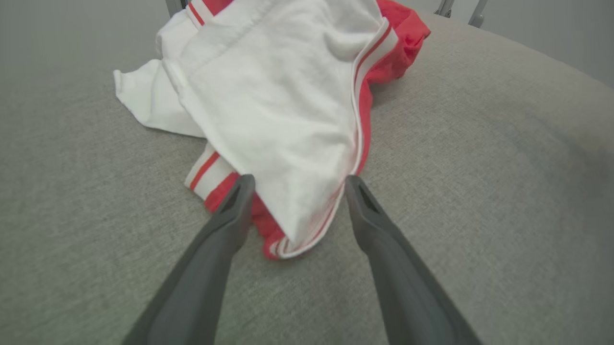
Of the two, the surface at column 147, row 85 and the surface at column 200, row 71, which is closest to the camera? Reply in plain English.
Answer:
The closer one is the surface at column 200, row 71.
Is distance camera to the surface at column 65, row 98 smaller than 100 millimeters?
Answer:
No
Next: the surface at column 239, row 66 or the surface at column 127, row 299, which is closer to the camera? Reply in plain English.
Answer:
The surface at column 127, row 299 is closer.
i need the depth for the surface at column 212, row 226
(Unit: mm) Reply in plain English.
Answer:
Depth: 75 millimeters.
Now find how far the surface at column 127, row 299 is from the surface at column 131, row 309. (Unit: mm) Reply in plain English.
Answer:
It comes to 5 millimeters.
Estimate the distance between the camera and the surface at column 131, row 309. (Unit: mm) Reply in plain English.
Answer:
Depth: 92 millimeters.
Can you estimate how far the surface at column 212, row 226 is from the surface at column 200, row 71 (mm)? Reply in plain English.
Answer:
88 millimeters or so.
